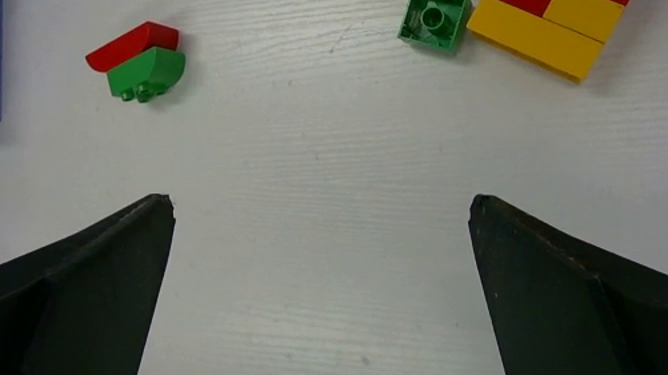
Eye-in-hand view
**Question:** With x set to the red lego at column 150, row 35's center column, would img[:, :x] contain the square green lego at column 436, row 15's center?
A) yes
B) no
**Answer:** B

**Question:** If grasping right here misses the square green lego at column 436, row 15, was the gripper too far to the left or right in the camera view?
A) right
B) left
**Answer:** B

**Question:** Splitting the image down the middle, would the left piece hold more or less of the red lego at column 150, row 35 than the right piece?
A) more
B) less
**Answer:** A

